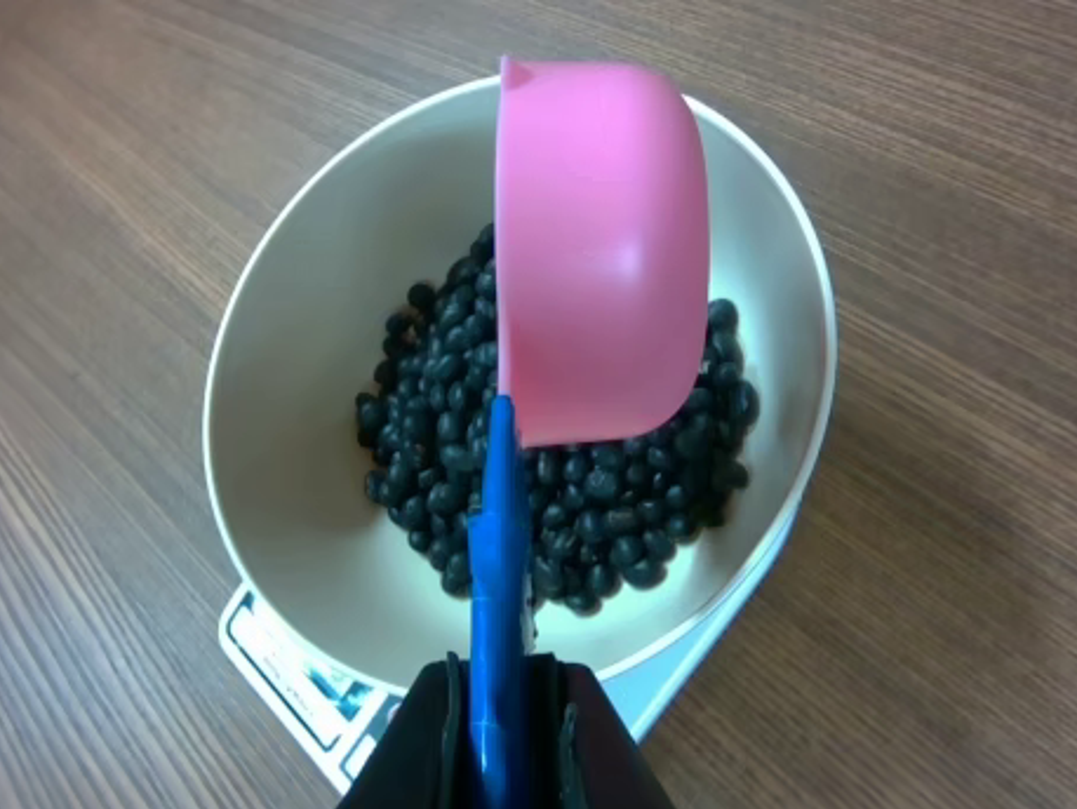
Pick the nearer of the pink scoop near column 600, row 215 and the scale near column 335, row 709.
Of the scale near column 335, row 709 and the pink scoop near column 600, row 215, the one nearer the lens is the pink scoop.
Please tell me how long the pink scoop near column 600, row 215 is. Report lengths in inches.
Along its longest axis, the pink scoop near column 600, row 215 measures 2.7 in.
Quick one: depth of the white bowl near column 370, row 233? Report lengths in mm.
The white bowl near column 370, row 233 lies at roughly 246 mm from the camera.
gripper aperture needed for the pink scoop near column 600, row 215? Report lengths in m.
The breadth of the pink scoop near column 600, row 215 is about 0.037 m.
